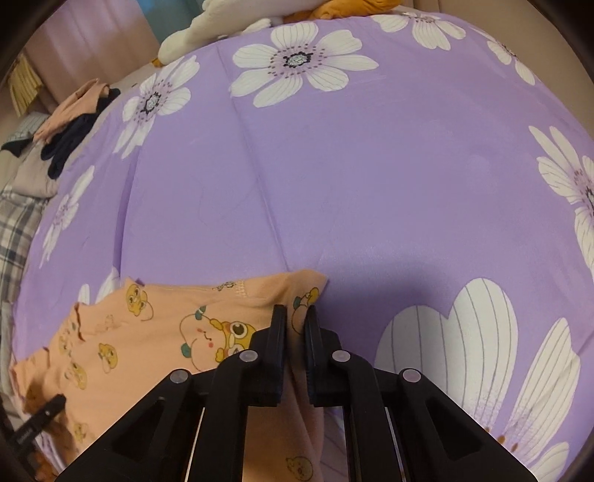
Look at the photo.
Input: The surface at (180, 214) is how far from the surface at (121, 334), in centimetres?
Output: The distance is about 10.8 cm.
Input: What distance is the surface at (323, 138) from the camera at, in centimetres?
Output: Close to 17.4 cm.
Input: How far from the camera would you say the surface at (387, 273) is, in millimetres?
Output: That's 114 mm.
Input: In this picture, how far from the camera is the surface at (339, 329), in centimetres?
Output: Depth: 10.7 cm.
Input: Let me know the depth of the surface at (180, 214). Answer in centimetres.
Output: Estimated at 17.2 cm.
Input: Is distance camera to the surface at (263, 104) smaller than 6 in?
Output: No
